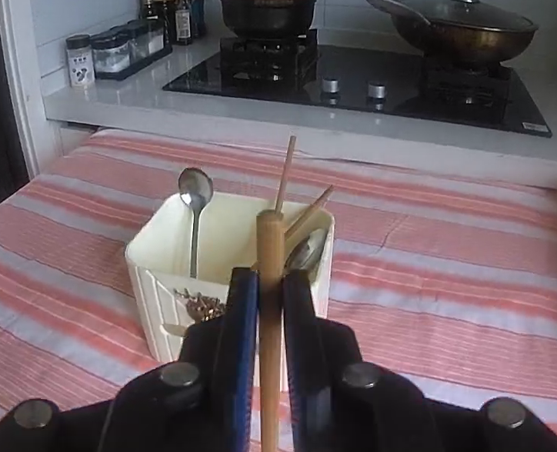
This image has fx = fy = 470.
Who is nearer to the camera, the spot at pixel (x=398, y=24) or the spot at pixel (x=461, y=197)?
spot at pixel (x=461, y=197)
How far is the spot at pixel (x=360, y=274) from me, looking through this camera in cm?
54.7
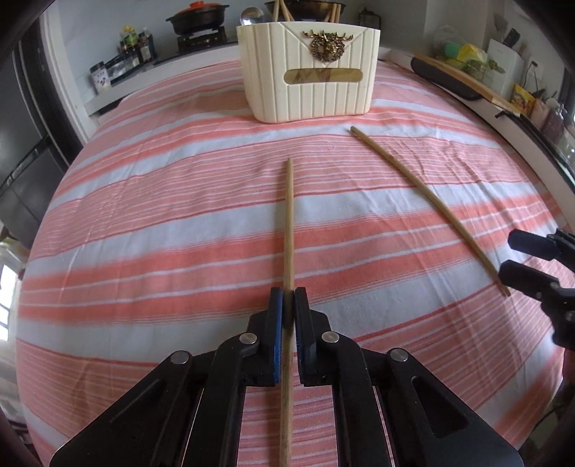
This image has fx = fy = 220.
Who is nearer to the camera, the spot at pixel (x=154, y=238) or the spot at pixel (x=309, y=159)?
spot at pixel (x=154, y=238)
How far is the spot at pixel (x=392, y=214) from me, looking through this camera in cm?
15.9
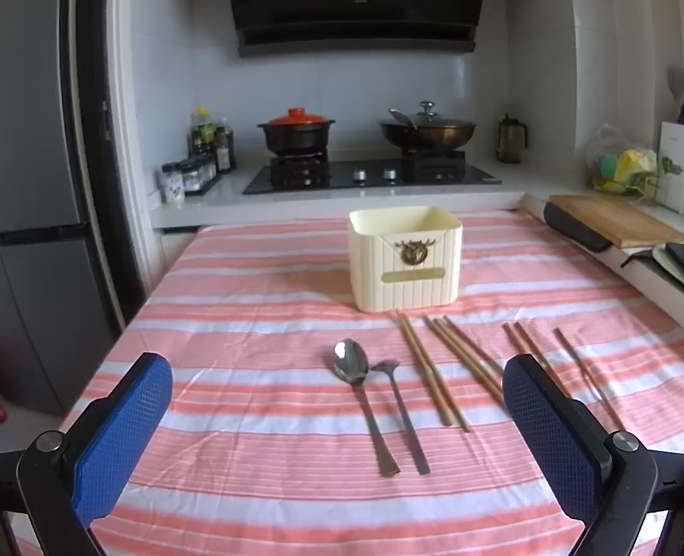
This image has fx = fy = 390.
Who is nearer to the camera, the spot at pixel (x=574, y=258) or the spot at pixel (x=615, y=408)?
spot at pixel (x=615, y=408)
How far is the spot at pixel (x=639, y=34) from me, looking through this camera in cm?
75.7
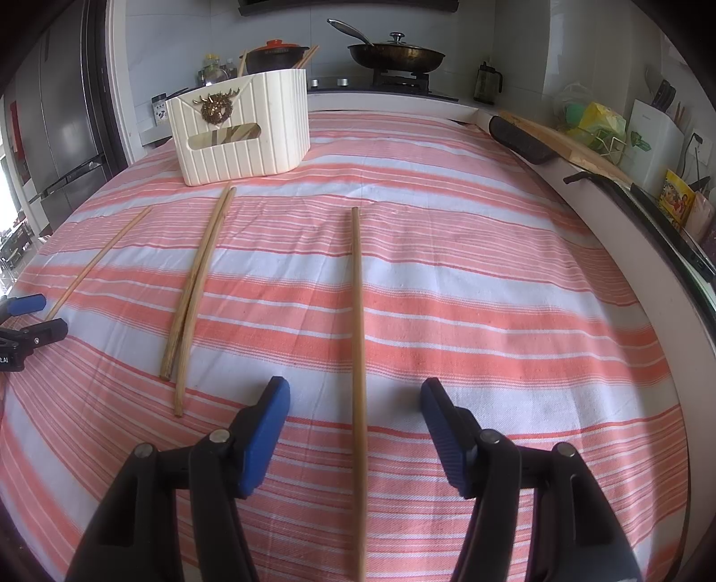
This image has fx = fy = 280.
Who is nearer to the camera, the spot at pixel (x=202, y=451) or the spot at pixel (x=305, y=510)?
spot at pixel (x=202, y=451)
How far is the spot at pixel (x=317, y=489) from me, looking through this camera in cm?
9.2
